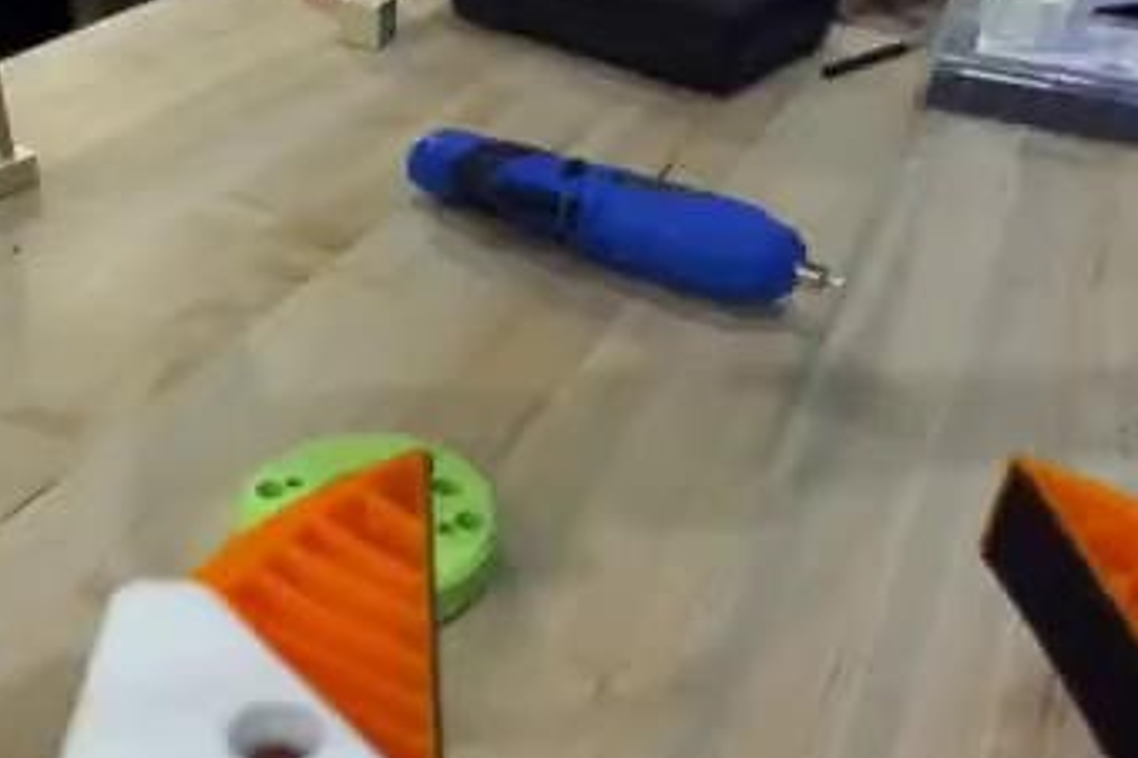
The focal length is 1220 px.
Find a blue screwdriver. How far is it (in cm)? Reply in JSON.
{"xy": [679, 236], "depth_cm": 55.8}
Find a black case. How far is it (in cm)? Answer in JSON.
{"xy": [699, 21], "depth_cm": 76.7}
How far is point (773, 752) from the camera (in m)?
0.361
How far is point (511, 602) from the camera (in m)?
0.407
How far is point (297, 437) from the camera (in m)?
0.475
